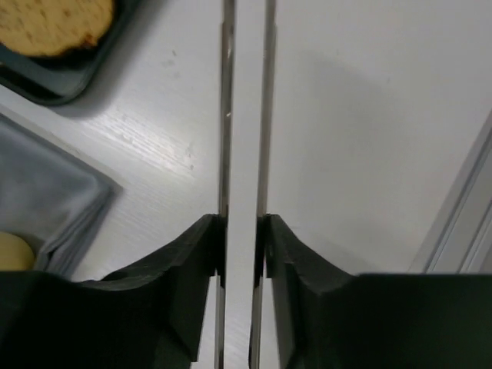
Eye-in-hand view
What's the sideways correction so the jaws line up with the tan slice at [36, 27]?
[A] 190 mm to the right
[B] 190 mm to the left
[B]
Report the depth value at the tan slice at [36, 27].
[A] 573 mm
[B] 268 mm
[B]
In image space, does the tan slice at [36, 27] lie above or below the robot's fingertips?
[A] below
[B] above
[B]
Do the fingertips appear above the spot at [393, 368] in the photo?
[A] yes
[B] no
[A]
